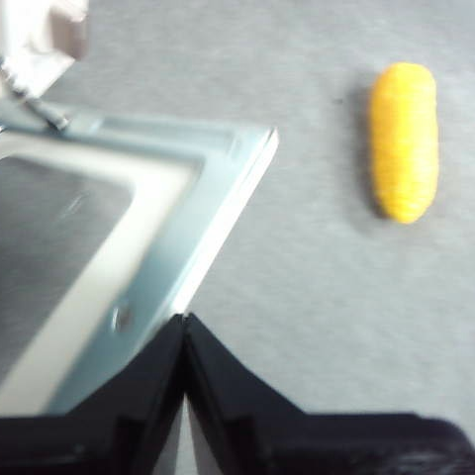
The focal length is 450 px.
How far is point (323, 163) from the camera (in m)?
0.34
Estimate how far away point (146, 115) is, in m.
0.32
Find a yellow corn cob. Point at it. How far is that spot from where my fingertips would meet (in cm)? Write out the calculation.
Where the fingertips would meet: pixel (187, 346), depth ≈ 12.3 cm
Yellow corn cob: pixel (402, 140), depth ≈ 33.1 cm
Ahead = object depth − fingertip depth = 33.1 − 12.3 = 20.8 cm
Right of the fingertips ≈ 15.9 cm
Down from the fingertips ≈ -10.2 cm
Total distance = √(ahead² + right² + down²) = √(20.8² + 15.9² + (-10.2)²) = 28.1 cm
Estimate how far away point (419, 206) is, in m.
0.33
